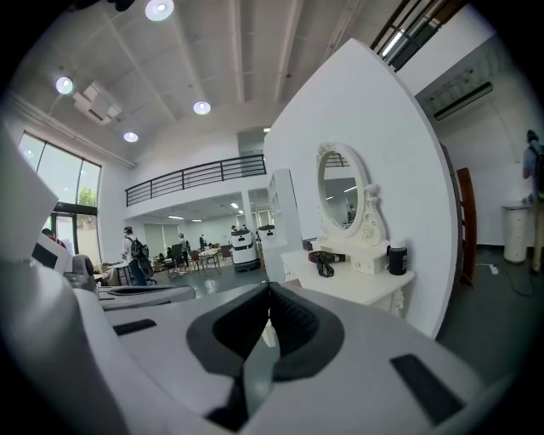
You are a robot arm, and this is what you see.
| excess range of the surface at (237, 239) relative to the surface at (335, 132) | 2.4m |
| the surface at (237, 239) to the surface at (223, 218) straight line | 2.3m |
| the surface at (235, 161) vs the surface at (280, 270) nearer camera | The surface at (280, 270) |
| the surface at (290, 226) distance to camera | 1.9m |
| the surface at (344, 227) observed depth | 0.9m |
